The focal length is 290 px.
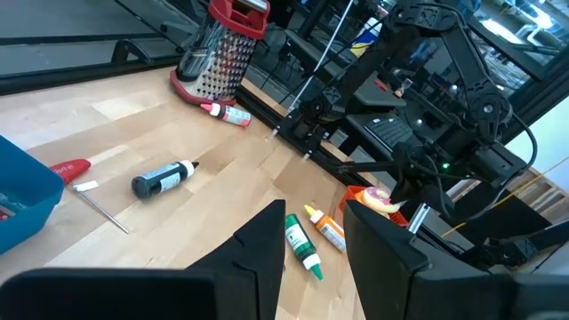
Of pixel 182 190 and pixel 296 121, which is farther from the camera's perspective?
pixel 296 121

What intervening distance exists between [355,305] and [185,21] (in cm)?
351.9

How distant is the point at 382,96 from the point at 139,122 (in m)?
1.020

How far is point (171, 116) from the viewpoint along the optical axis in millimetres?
582

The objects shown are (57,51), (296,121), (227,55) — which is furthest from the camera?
(57,51)

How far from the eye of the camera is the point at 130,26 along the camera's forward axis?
2537 millimetres

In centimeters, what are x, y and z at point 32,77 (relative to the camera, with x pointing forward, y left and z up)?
(43.7, 39.1, 13.0)

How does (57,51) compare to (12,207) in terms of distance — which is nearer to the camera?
(12,207)

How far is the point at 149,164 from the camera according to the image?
464 mm

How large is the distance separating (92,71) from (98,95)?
5.5cm

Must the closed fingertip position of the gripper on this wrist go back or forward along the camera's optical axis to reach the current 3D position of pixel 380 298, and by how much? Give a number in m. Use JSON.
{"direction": "back", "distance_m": 0.037}

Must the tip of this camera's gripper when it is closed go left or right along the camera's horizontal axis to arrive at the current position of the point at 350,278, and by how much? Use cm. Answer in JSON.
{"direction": "right", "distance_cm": 10.8}

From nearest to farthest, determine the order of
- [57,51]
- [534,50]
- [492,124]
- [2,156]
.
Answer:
1. [2,156]
2. [492,124]
3. [57,51]
4. [534,50]

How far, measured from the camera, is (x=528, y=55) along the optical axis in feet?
9.568

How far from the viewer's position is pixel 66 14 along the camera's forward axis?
6.952 feet

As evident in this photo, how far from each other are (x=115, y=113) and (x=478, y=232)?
383.1 centimetres

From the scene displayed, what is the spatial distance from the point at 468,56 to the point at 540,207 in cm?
347.0

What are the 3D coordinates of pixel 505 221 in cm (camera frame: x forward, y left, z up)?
(312.6, -239.6, -64.8)

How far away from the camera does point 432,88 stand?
10.559ft

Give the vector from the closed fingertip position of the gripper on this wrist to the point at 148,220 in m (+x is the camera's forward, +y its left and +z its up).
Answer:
(0.283, 0.201, -0.060)

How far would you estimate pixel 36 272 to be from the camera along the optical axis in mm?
36

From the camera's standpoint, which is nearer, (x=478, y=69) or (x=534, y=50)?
(x=478, y=69)

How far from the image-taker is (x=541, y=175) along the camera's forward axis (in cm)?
288.7

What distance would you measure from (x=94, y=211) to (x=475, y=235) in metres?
3.874

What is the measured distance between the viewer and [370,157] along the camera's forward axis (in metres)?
1.045

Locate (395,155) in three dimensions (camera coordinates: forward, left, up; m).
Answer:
(0.574, -0.216, 0.015)

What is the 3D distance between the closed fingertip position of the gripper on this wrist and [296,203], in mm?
504
